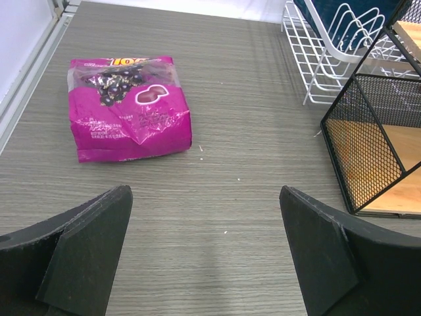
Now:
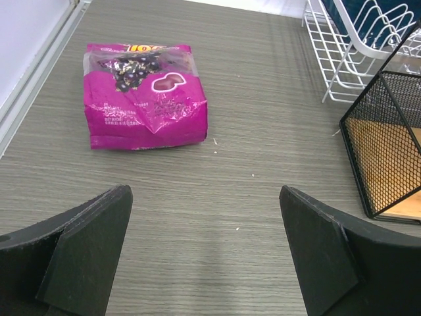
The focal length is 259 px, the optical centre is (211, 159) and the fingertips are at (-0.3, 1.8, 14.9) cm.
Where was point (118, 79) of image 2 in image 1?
[102, 93]
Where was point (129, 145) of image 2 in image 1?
[116, 157]
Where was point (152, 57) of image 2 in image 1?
[135, 70]
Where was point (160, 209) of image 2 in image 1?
[150, 217]
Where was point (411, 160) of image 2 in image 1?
[385, 158]
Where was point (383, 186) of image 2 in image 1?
[361, 183]
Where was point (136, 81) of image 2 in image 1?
[120, 94]
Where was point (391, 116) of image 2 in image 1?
[365, 116]
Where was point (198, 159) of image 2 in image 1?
[185, 167]
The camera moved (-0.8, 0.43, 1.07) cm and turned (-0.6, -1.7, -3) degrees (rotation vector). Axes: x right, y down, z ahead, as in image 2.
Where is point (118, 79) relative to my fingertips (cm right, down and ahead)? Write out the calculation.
Same point in image 1: (102, 93)
Lens distortion: small
With the camera's turn undone = (102, 93) rotated by (0.6, 1.7, 3) degrees = (114, 86)
Shift in y = 86 - 79 = 7 px, too small to triangulate
Estimated depth ~ 27.5 cm
Right of the camera = (x - centre x) * depth / focal length = (118 - 211) * 27.5 / 259 = -9.9 cm
Down from the camera = (y - centre y) * depth / focal length = (79 - 159) * 27.5 / 259 = -8.5 cm
Offset = (right, down, depth) - fingertips = (-9.9, -8.5, 27.5) - (-0.3, 1.8, 14.9) = (-9.6, -10.3, 12.6) cm
Between the fingers? no
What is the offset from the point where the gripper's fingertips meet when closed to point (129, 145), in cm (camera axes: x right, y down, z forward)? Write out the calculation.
Same point in image 1: (116, 157)
Lens distortion: small
With the camera's turn undone = (116, 157) rotated by (0.6, 1.7, 3) degrees = (125, 150)
Shift in y = 150 - 145 = 5 px, too small to triangulate
Estimated depth ~ 28.3 cm
Right of the camera = (x - centre x) * depth / focal length = (129 - 211) * 28.3 / 259 = -9.0 cm
Down from the camera = (y - centre y) * depth / focal length = (145 - 159) * 28.3 / 259 = -1.5 cm
Offset = (right, down, depth) - fingertips = (-9.0, -1.5, 28.3) - (-0.3, 1.8, 14.9) = (-8.7, -3.3, 13.4) cm
Between the fingers? no
